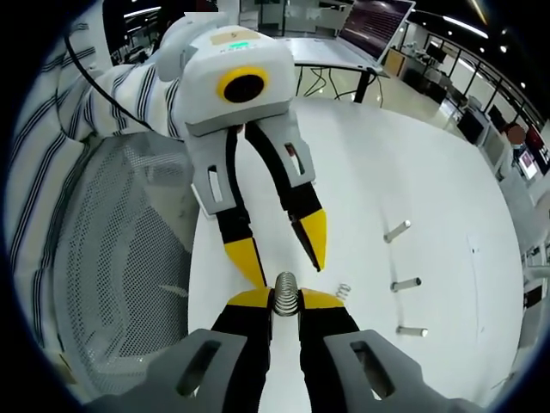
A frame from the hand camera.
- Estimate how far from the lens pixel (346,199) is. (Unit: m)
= 0.292
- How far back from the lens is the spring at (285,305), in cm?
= 9.9
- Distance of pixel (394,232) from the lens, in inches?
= 9.3
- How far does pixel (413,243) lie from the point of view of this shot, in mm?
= 255
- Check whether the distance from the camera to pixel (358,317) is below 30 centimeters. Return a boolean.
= true
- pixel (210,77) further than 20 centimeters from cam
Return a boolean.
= false
